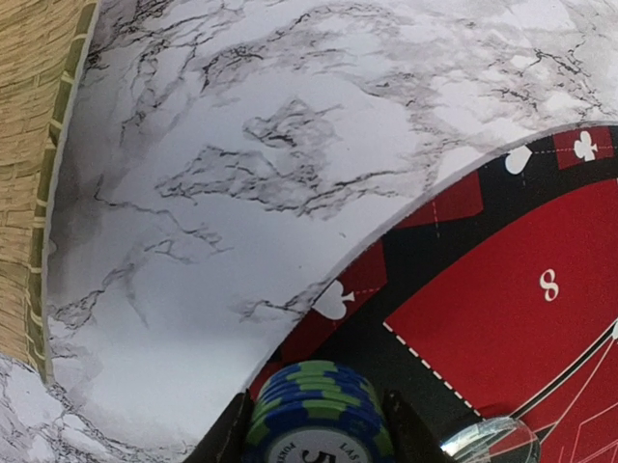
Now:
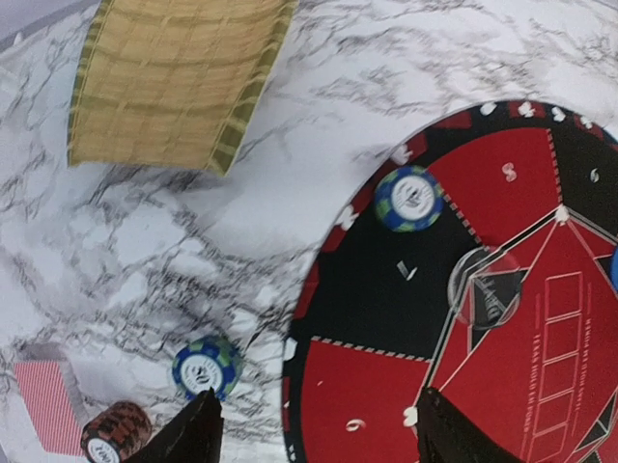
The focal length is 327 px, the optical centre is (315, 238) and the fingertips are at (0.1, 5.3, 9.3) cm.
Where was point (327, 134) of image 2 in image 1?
[194, 271]
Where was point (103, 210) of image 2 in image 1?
out of view
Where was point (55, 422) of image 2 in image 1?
out of view
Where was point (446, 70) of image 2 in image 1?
[430, 86]
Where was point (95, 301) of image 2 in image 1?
[17, 450]
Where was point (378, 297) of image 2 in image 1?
out of view
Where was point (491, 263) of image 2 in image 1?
[493, 444]
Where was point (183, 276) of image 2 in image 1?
[79, 450]
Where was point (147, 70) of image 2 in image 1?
out of view
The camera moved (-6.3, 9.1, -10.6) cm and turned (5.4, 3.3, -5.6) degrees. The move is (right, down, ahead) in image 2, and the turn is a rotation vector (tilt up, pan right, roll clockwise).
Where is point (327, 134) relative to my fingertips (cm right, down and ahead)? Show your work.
In image 1: (194, 271)
Lens distortion: small
Corrected for the turn = (194, 271) rotated by (-5.4, -3.3, 5.6) degrees = (166, 290)
Shift in x = 166 - 327 = -161 px
Pixels from centre = 166 - 315 = -149 px
Depth = (focal length * move right - pixels from centre * move ahead) / shift = (327 * (-6.3) - (-149) * (-10.6)) / (-161) = (-2060.1 - 1579.4) / (-161) = -3639.5 / (-161) = 22.6 cm
Right of the camera ~ 0.9 cm
Down from the camera ~ -7.4 cm
From the fingertips = (right, down, depth) - fingertips = (0.9, -7.4, 22.6) - (0.1, 5.3, 9.3) = (0.8, -12.7, 13.3) cm
Would closing now pinch that exact spot? no
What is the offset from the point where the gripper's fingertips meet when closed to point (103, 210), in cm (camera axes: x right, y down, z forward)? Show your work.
In image 1: out of view, so can't triangulate
Depth by eye ~ 21.1 cm
Right of the camera ~ -16.0 cm
Down from the camera ~ -2.1 cm
From the fingertips = (right, down, depth) - fingertips = (-16.0, -2.1, 21.1) - (0.1, 5.3, 9.3) = (-16.1, -7.4, 11.8) cm
Would closing now pinch that exact spot? no
